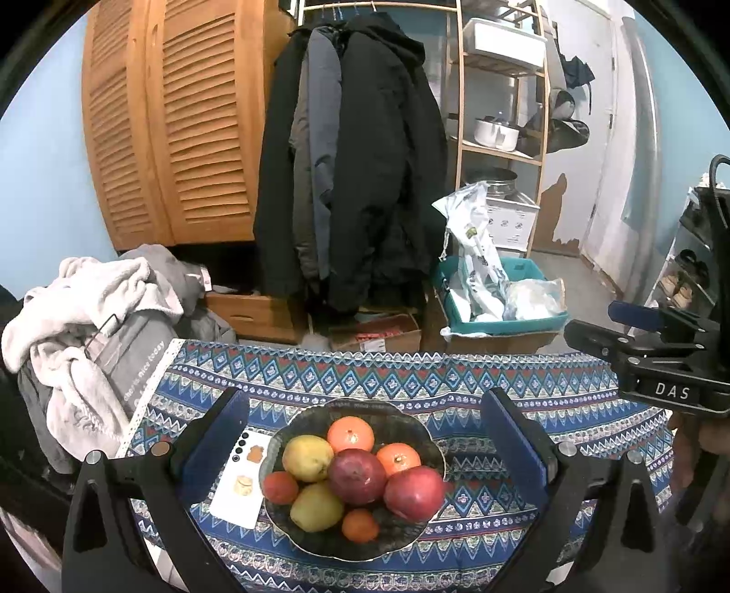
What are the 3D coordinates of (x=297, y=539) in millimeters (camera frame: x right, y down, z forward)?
(-82, 291, 254)

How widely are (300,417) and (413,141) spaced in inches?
23.29

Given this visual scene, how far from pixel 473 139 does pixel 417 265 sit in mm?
521

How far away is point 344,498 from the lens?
271 millimetres

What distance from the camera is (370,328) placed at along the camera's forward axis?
2.989ft

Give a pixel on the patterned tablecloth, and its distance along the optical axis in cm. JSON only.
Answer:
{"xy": [524, 383], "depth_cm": 44.7}

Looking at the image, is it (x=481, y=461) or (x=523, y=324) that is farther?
(x=523, y=324)

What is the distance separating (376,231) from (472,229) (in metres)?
0.22

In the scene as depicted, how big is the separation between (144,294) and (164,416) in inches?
9.53

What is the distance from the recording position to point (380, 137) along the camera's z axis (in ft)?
1.63

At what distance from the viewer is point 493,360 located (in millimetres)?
475

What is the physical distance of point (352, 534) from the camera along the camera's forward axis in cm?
25.3

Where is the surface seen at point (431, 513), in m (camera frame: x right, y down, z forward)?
(0.075, 0.224, 0.238)

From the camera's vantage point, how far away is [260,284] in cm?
92.2

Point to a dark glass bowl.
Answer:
(410, 429)

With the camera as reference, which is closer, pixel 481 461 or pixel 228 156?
pixel 481 461

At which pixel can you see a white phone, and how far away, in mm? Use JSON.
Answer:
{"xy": [240, 483], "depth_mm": 318}

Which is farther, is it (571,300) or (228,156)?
(571,300)

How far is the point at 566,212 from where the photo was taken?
4.691ft

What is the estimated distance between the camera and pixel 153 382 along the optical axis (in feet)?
1.36
